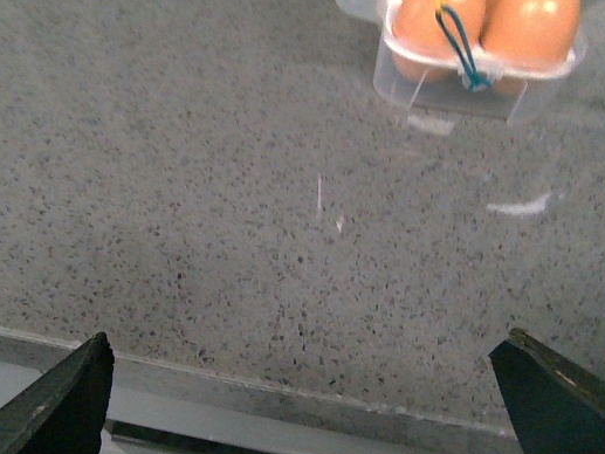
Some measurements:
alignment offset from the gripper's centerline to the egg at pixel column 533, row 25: right: 120 mm, up: 52 mm
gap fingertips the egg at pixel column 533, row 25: 209 mm
